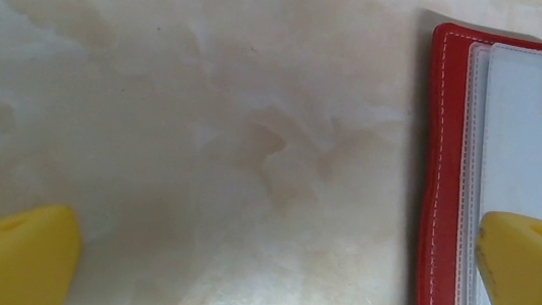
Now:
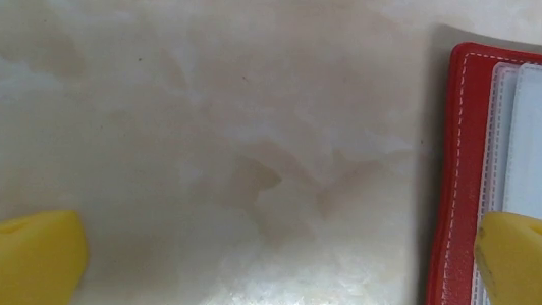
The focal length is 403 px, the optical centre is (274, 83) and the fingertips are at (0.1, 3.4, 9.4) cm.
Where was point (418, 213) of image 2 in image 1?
[407, 178]
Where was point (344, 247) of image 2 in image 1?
[344, 211]
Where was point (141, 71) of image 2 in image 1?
[159, 40]
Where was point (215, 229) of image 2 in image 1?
[226, 191]
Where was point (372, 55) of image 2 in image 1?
[365, 33]
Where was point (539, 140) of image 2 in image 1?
[510, 112]
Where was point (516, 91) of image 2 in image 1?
[489, 68]
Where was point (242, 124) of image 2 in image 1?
[251, 92]
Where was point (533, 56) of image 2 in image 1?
[502, 38]
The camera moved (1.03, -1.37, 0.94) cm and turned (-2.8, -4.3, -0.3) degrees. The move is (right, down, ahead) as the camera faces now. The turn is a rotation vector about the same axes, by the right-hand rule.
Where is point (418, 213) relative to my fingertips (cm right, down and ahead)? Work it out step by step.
Match in image 1: (407, 178)
Lens distortion: small
With the camera's turn undone = (407, 178) rotated by (2.8, 4.3, 0.3) degrees = (439, 161)
Parallax in y = 161 - 213 = -52 px
Pixels from centre = 161 - 83 = 78 px
Depth = (focal length * move down - pixels from centre * move ahead) / parallax = (403 * (-1.37) - 78 * 0.94) / (-52) = (-552.11 - 73.32) / (-52) = -625.43 / (-52) = 12.0 cm
Right of the camera = (x - centre x) * depth / focal length = (418 - 274) * 12.0 / 403 = 4.3 cm
Down from the camera = (y - centre y) * depth / focal length = (213 - 83) * 12.0 / 403 = 3.9 cm
Offset = (right, down, depth) - fingertips = (4.3, 3.9, 12.0) - (0.1, 3.4, 9.4) = (4.2, 0.5, 2.6) cm
Is that point where the fingertips would close? no
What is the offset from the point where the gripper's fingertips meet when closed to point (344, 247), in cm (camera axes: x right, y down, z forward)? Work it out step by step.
Match in image 1: (344, 211)
Lens distortion: small
With the camera's turn undone = (344, 211) rotated by (2.8, 4.3, 0.3) degrees = (374, 192)
Parallax in y = 192 - 247 = -55 px
Pixels from centre = 192 - 83 = 109 px
Depth = (focal length * move down - pixels from centre * move ahead) / parallax = (403 * (-1.37) - 109 * 0.94) / (-55) = (-552.11 - 102.46) / (-55) = -654.57 / (-55) = 11.9 cm
Right of the camera = (x - centre x) * depth / focal length = (344 - 274) * 11.9 / 403 = 2.1 cm
Down from the camera = (y - centre y) * depth / focal length = (247 - 83) * 11.9 / 403 = 4.8 cm
Offset = (right, down, depth) - fingertips = (2.1, 4.8, 11.9) - (0.1, 3.4, 9.4) = (2.0, 1.4, 2.5) cm
Is that point where the fingertips would close? no
